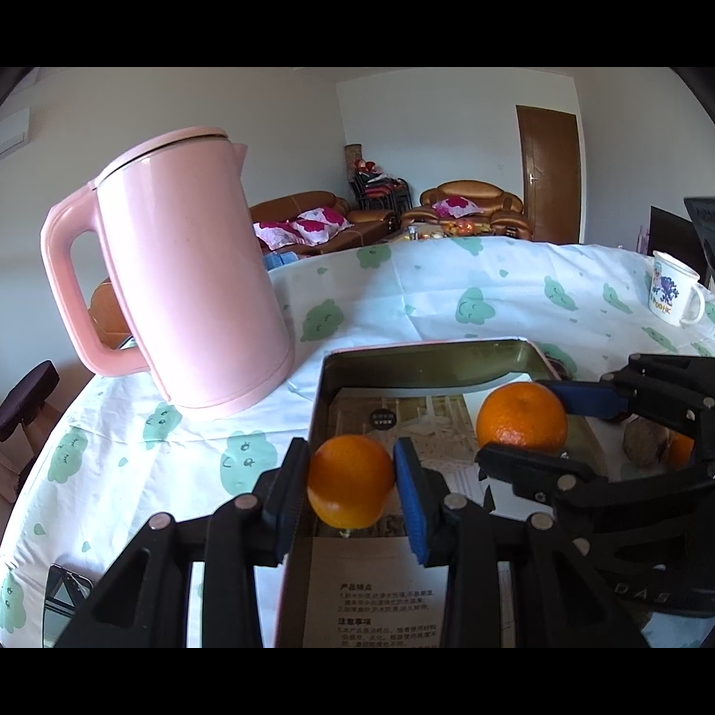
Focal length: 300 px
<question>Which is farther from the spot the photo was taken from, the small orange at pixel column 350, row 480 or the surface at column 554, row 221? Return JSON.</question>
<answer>{"answer": "surface at column 554, row 221"}</answer>
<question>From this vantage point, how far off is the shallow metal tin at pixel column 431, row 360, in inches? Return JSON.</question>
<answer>{"answer_in": 7.9}</answer>
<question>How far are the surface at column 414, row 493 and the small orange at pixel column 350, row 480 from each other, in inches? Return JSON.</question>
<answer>{"answer_in": 1.1}</answer>
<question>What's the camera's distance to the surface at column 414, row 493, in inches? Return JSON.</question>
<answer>{"answer_in": 3.2}</answer>
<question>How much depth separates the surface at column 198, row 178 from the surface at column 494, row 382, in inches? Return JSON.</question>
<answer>{"answer_in": 2.2}</answer>
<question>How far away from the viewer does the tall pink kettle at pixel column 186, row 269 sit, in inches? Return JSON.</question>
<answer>{"answer_in": 6.9}</answer>
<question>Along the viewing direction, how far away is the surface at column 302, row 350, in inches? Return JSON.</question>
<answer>{"answer_in": 11.6}</answer>
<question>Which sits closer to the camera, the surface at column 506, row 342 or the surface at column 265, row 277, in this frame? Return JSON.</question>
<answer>{"answer": "surface at column 506, row 342"}</answer>
